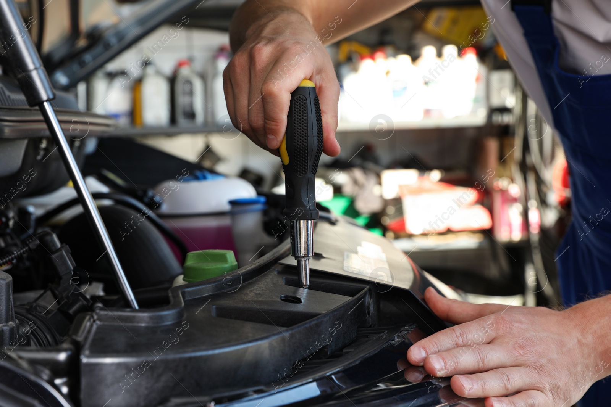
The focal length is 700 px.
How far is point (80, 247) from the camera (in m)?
1.001
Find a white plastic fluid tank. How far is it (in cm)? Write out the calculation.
Pixel: (201, 194)
Edge pixels: (157, 200), (253, 188)
Span in pixels = sqrt((253 - 157)^2 + (200 - 188)^2) = 97 px
Physical span ≈ 15.5 cm
Distance = focal length * physical span / span in pixels = 700 * 15.5 / 97 = 111.9 cm
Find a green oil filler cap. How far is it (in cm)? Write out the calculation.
Pixel: (207, 264)
Edge pixels: (183, 269), (235, 259)
Span in pixels = sqrt((235 - 183)^2 + (269 - 259)^2) = 53 px
Physical span ≈ 5.5 cm
Distance = focal length * physical span / span in pixels = 700 * 5.5 / 53 = 72.6 cm
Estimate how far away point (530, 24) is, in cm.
99.8
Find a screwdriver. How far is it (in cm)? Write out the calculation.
Pixel: (302, 172)
Edge pixels: (301, 286), (304, 79)
Span in pixels = sqrt((304 - 301)^2 + (286 - 79)^2) = 207 px
Physical span ≈ 21.3 cm
Distance = focal length * physical span / span in pixels = 700 * 21.3 / 207 = 72.0 cm
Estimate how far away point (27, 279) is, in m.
0.977
